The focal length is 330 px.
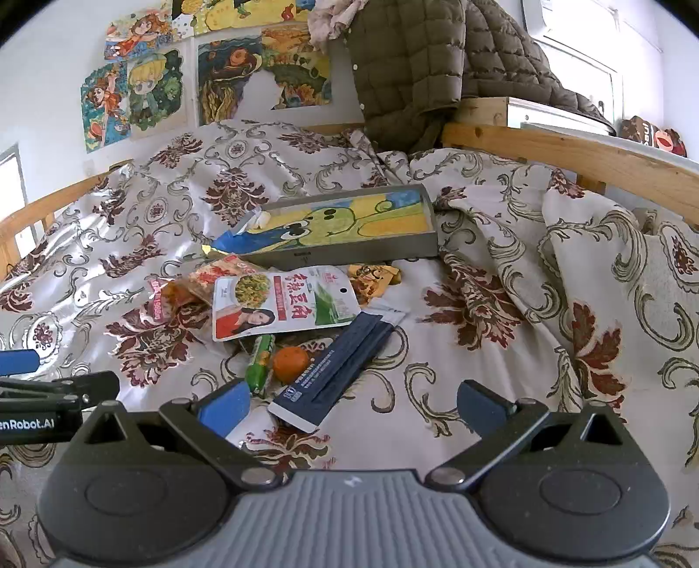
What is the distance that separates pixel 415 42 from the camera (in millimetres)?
634

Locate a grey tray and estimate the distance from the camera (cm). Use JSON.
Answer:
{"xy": [350, 256], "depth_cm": 43.6}

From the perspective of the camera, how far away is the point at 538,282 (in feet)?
0.982

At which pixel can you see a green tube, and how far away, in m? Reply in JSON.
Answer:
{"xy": [261, 363], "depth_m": 0.285}

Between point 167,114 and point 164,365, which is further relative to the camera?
point 167,114

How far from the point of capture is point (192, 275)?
370 millimetres

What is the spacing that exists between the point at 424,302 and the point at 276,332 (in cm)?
16.1

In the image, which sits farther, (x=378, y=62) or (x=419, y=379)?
(x=378, y=62)

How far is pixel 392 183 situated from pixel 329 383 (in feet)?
1.900

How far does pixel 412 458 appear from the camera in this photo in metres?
0.199

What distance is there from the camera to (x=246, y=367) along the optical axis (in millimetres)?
298

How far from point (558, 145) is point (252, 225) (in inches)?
22.95

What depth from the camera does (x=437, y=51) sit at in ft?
1.961

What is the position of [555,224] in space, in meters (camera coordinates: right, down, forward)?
(0.214, -0.084, 0.290)

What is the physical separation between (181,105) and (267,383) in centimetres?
125.4

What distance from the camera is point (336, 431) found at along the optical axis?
0.217m

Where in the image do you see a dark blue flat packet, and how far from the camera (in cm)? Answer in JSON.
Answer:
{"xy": [345, 369], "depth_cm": 27.1}

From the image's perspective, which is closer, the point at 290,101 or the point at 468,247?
the point at 468,247

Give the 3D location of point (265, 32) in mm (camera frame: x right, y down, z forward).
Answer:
(-345, -1057, 893)

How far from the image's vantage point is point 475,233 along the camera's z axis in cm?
42.9

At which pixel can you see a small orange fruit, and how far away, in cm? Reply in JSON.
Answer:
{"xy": [291, 364], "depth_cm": 28.1}
